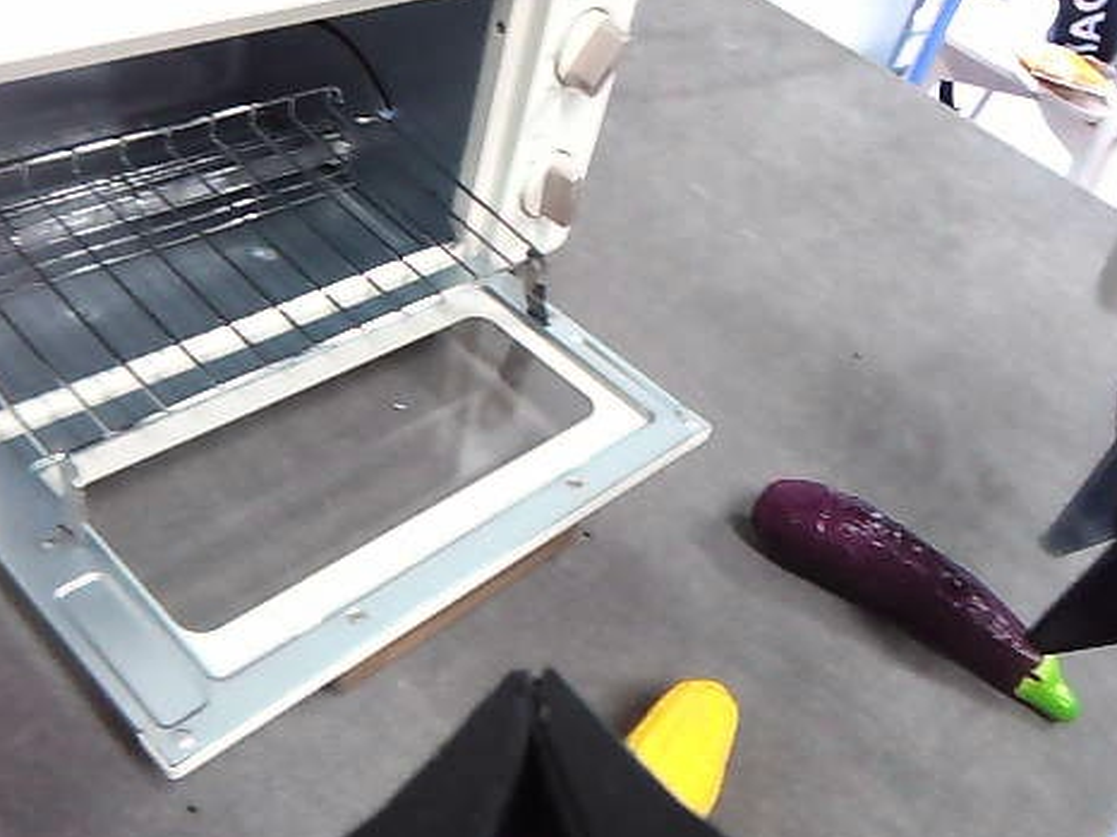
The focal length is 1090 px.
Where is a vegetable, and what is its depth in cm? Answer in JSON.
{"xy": [681, 739], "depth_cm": 40.6}
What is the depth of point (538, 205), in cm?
57.3
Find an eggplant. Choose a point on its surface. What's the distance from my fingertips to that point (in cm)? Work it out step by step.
Where the fingertips would meet: at (539, 749), depth ~ 12.3 cm
Eggplant: at (818, 533), depth ~ 51.0 cm
Forward = object depth - fingertip depth = 51.0 - 12.3 = 38.7 cm
Right of the fingertips ~ 13.4 cm
Down from the fingertips ~ -0.8 cm
Total distance = sqrt(forward**2 + right**2 + down**2) = sqrt(38.7**2 + 13.4**2 + (-0.8)**2) = 41.0 cm
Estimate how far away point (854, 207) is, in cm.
78.5
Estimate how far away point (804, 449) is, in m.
0.596
